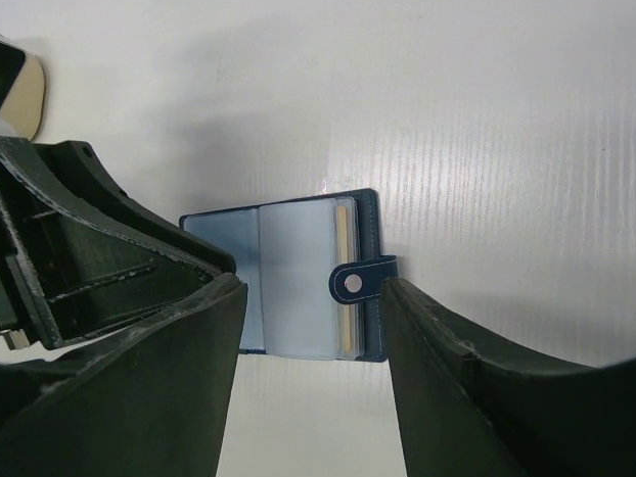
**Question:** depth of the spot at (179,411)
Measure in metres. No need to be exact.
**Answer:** 0.08 metres

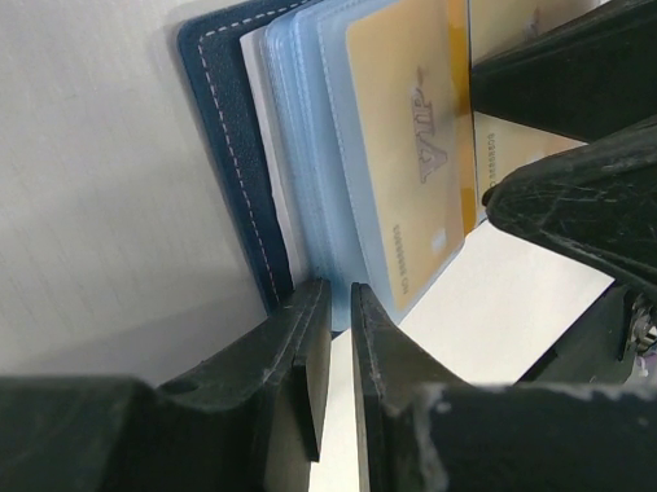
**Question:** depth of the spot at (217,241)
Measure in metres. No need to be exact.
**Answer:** 0.13 metres

